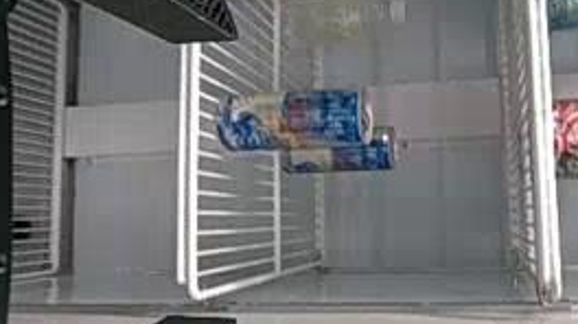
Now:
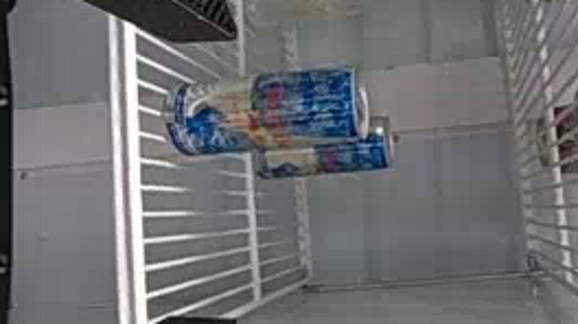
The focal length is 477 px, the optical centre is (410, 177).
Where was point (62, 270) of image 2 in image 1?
[116, 242]
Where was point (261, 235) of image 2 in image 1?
[284, 219]
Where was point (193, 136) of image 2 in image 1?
[236, 136]
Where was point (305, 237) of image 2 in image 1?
[320, 225]
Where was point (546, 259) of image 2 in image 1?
[521, 254]
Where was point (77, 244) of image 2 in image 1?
[130, 221]
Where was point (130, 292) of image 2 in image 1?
[185, 248]
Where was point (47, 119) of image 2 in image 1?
[111, 114]
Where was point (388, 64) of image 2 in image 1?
[401, 80]
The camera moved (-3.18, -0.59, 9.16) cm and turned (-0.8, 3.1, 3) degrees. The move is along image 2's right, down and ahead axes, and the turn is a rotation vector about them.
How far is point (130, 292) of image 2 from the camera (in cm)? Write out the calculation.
Same point in image 1: (185, 248)
Lens distortion: small
Corrected for the turn = (185, 248) rotated by (0.8, -3.1, -3) degrees = (157, 256)
Disparity in y = 256 − 292 = -36 px
Pixels from centre = 256 − 177 = 79 px
Depth = (focal length × move down − pixels from centre × move ahead) ÷ disparity = (477 × (-0.59) − 79 × 9.16) ÷ (-36) = (-281.43 − 723.64) ÷ (-36) = -1005.07 ÷ (-36) = 27.9 cm
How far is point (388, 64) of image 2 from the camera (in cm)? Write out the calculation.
Same point in image 1: (401, 80)
Lens distortion: small
Corrected for the turn = (401, 80) rotated by (0.8, -3.1, -3) degrees = (370, 74)
Disparity in x = 370 − 388 = -18 px
Pixels from centre = 370 − 410 = -40 px
Depth = (focal length × move right − pixels from centre × move ahead) ÷ disparity = (477 × (-3.18) − (-40) × 9.16) ÷ (-18) = (-1516.86 − (-366.4)) ÷ (-18) = -1150.46 ÷ (-18) = 63.9 cm
